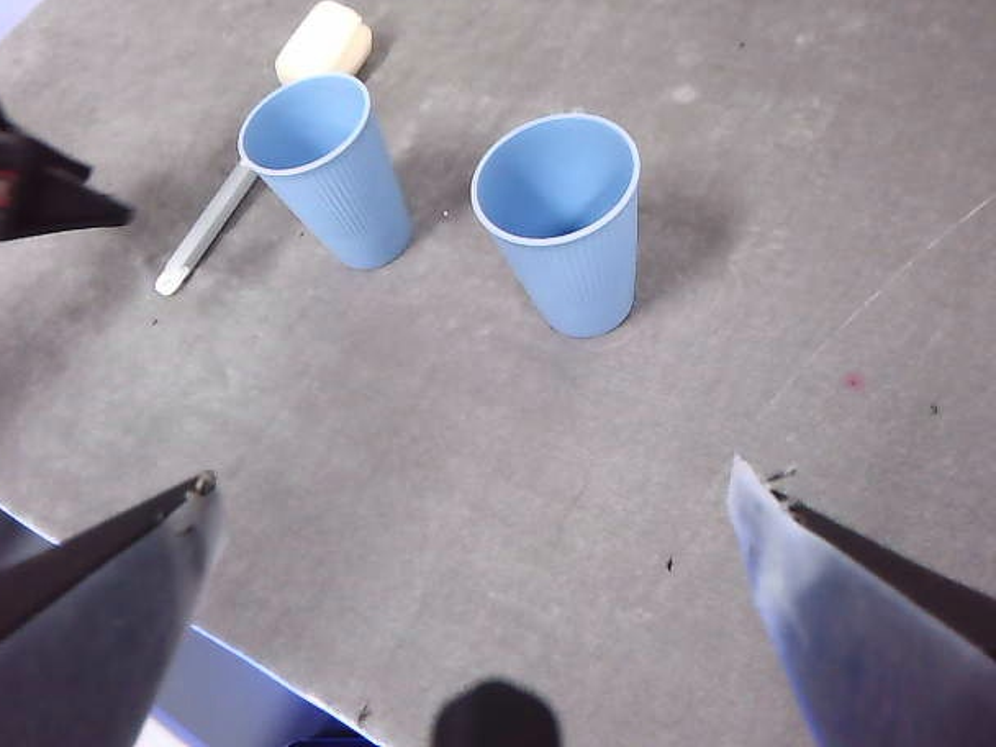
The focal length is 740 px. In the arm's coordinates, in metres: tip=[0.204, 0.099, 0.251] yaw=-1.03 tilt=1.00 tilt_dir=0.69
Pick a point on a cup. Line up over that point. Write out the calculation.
Cup: pixel (313, 141)
Going straight down, the gripper lands at: (603, 717)
Error right in the picture ≈ -0.147 m
Error up in the picture ≈ 0.323 m
Picture right, in the arm's axes = (cos(yaw), sin(yaw)) = (cos(-1.03), sin(-1.03)) = (0.515, -0.857)
Picture up, in the arm's axes = (-sin(yaw), cos(yaw)) = (0.857, 0.515)
Move = error right · picture right + error up · picture up = -0.147 · (0.515, -0.857) + 0.323 · (0.857, 0.515) = (0.201, 0.292) m
Goal = tip + move = (0.204, 0.099) + (0.201, 0.292) = (0.405, 0.391) m
Length of the move = √(0.201² + 0.292²) = 0.354 m
Lined up before the move (within 0.02 m)? 0.354 ≥ 0.02, so no
